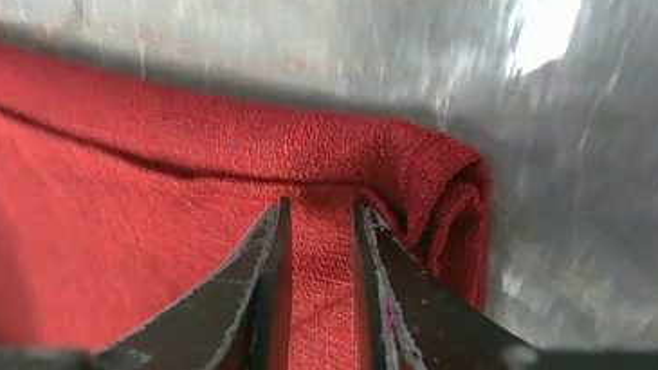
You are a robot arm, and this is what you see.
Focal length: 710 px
The lateral move that lines the hand up with the cloth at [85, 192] is 3 in to the left.
The camera sees the cloth at a depth of 9 in.
